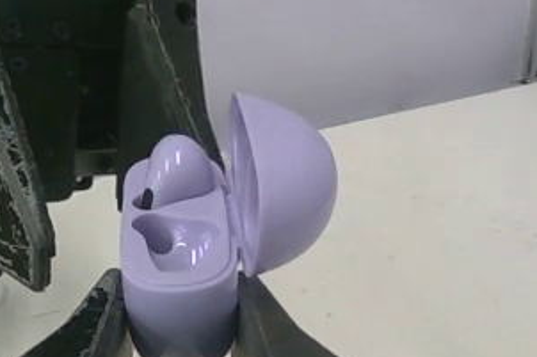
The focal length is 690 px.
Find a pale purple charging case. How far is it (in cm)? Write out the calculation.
Location: (253, 217)
Opposite edges: (130, 320), (295, 113)
Size in pixels = √((295 - 130)² + (320 - 113)²) = 265 px
Real size ≈ 4.6 cm
Distance = focal length · real size / size in pixels = 690 · 4.6 / 265 = 12.0 cm
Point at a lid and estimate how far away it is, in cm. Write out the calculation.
Location: (281, 173)
Opposite edges: (272, 103), (295, 256)
Size in pixels = √((295 - 272)² + (256 - 103)²) = 155 px
Real size ≈ 2.7 cm
Distance = focal length · real size / size in pixels = 690 · 2.7 / 155 = 12.0 cm
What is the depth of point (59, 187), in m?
0.228
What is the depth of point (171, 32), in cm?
20.3
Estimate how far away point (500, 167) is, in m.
0.680
